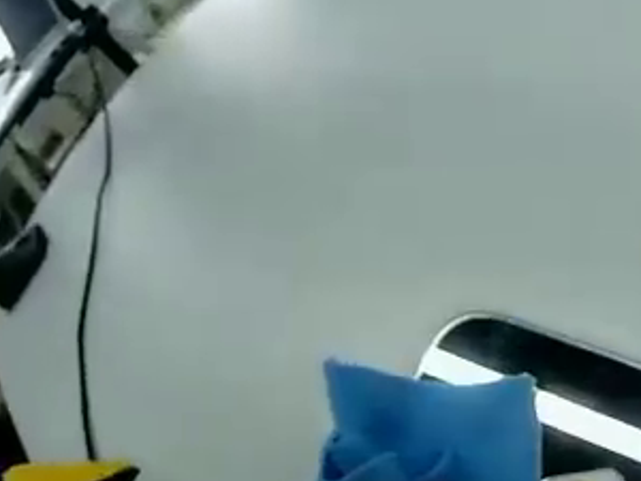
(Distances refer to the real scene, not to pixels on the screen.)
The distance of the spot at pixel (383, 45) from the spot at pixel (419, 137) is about 4.0in.
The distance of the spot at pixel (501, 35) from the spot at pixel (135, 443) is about 11.8in.
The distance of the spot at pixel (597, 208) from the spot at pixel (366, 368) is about 4.2in.
